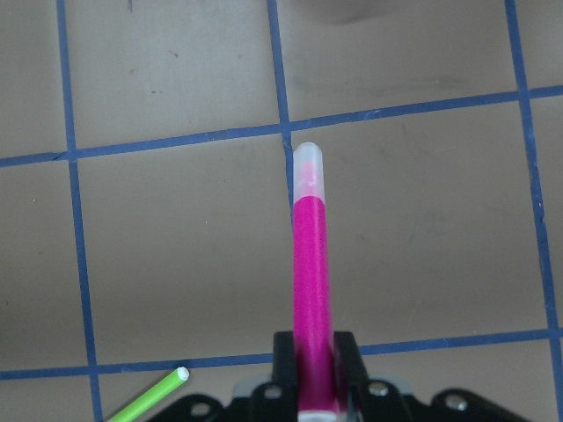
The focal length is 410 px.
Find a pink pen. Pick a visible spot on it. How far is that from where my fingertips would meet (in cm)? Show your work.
Where the fingertips would meet: pixel (313, 358), depth ≈ 16.0 cm
Pink pen: pixel (311, 287), depth ≈ 16.7 cm
Ahead = object depth - fingertip depth = 16.7 - 16.0 = 0.7 cm
Right of the fingertips ≈ 0.0 cm
Down from the fingertips ≈ -2.6 cm
Straight-line distance = √(ahead² + right² + down²) = √(0.7² + 0.0² + (-2.6)²) = 2.7 cm
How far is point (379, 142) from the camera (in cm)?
42.2
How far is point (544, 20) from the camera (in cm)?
40.7
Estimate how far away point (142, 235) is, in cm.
44.6
